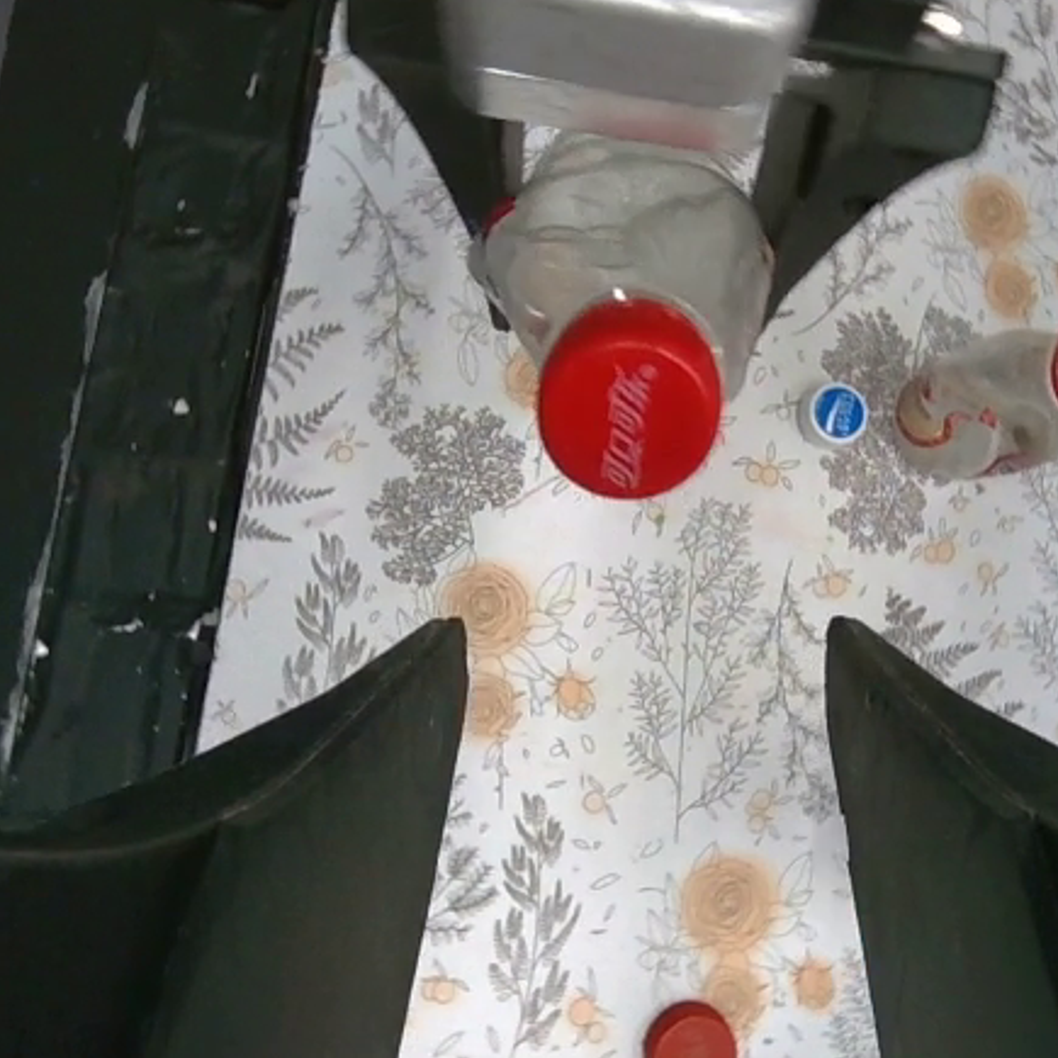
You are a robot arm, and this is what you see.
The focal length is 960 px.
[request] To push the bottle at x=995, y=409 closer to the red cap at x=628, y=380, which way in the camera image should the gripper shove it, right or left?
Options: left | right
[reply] left
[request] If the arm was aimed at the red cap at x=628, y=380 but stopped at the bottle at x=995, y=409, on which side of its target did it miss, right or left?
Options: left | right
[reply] right
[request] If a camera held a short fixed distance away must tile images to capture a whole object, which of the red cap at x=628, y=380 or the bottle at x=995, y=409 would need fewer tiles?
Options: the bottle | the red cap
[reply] the red cap
